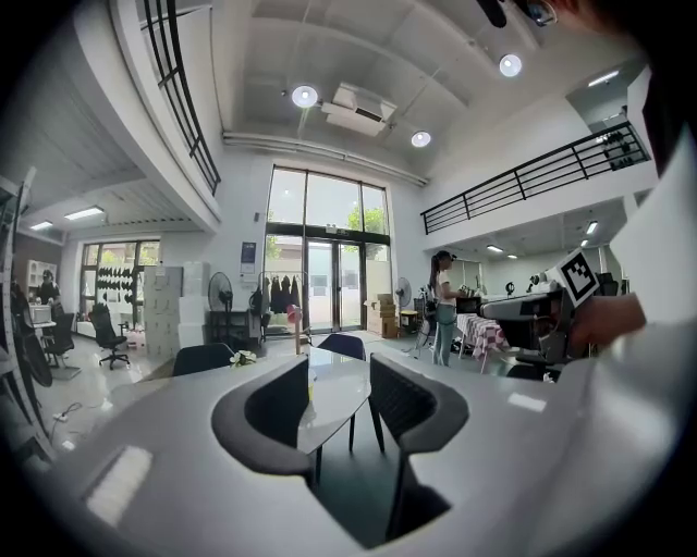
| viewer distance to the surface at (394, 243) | 4.6 m |
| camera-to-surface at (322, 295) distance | 4.0 m |
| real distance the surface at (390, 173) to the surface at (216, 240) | 5.1 m |
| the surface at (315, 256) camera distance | 4.0 m |
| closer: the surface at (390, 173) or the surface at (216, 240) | the surface at (216, 240) |
